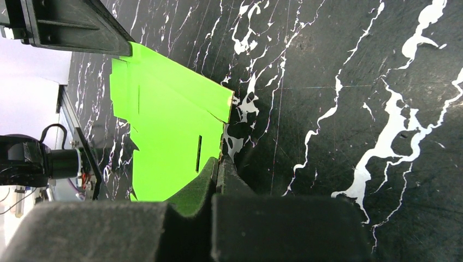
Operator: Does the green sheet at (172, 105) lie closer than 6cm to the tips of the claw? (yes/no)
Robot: No
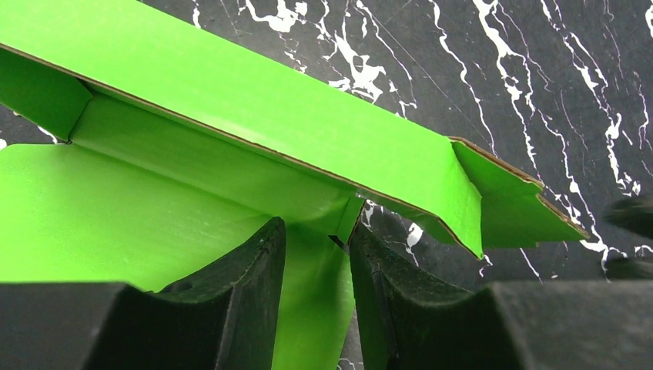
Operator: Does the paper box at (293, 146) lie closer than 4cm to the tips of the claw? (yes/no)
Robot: No
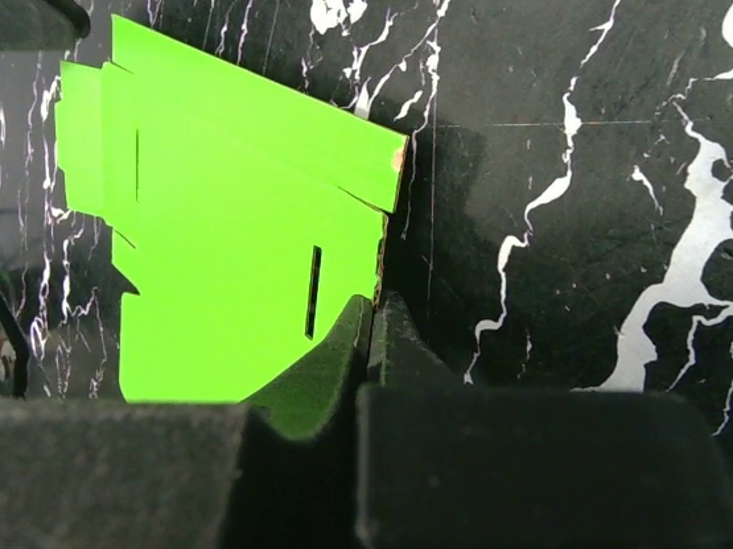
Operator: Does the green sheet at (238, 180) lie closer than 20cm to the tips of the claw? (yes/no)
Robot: Yes
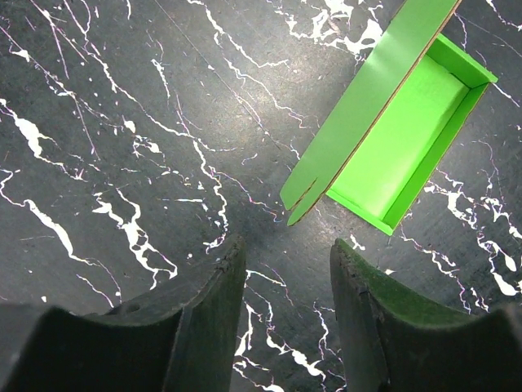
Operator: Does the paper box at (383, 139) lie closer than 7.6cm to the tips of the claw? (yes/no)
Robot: No
